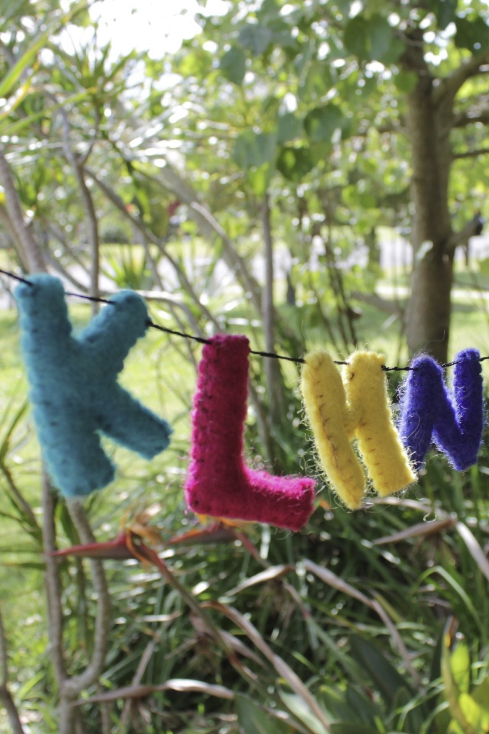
* **measured depth of the green leaf @ (378, 669):** 1.5 meters.
